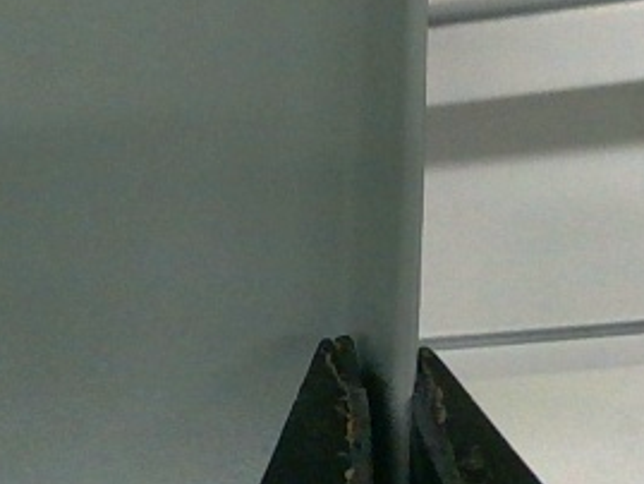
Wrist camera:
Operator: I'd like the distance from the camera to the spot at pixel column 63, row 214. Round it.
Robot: 12 cm
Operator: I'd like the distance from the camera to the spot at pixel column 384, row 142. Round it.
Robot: 11 cm
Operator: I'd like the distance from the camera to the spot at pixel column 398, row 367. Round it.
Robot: 9 cm
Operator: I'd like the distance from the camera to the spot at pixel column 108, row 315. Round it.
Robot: 11 cm
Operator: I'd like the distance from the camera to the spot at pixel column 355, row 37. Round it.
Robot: 12 cm
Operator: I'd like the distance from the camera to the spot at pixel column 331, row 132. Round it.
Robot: 12 cm
